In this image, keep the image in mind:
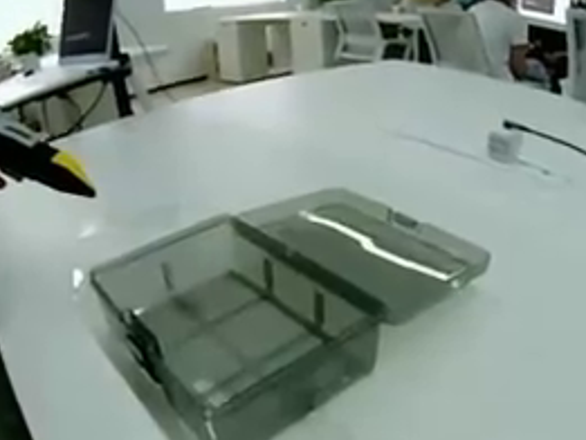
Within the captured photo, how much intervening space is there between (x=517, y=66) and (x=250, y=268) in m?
2.257

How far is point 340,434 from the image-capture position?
0.755 feet

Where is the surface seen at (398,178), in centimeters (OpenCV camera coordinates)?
(12.0, -5.0, 53.6)

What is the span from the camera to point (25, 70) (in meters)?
2.746

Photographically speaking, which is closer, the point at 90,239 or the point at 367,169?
the point at 90,239

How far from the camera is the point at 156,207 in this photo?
1.651 ft

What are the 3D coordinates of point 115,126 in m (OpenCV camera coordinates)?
(-0.336, -0.189, 0.861)

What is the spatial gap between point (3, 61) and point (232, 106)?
3041 millimetres

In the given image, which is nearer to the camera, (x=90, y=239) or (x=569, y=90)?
(x=90, y=239)

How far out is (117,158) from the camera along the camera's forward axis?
68.1cm

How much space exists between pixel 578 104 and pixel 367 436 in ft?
3.417

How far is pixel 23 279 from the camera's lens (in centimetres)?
39.1

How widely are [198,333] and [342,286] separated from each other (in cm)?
10.5

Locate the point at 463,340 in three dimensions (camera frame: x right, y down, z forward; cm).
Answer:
(11.3, 7.5, 29.1)

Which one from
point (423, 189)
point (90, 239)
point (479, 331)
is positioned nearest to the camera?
point (479, 331)

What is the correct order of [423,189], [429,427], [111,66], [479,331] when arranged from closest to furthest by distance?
1. [429,427]
2. [479,331]
3. [423,189]
4. [111,66]

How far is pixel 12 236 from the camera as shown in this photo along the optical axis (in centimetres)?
47.3

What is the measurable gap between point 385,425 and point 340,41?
4027 mm

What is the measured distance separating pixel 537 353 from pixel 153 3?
5.415 metres

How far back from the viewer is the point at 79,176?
35.9 cm

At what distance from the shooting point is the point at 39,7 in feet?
13.306

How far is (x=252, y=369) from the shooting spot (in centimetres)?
27.6

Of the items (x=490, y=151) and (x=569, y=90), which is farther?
(x=569, y=90)
